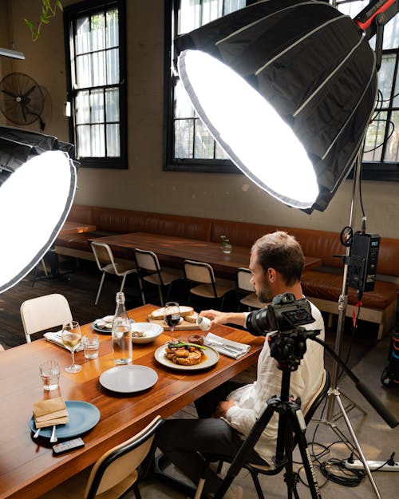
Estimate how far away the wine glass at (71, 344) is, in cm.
176.5
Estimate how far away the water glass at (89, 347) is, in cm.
179.4
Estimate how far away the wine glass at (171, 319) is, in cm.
203.0
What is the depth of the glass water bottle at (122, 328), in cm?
173.8
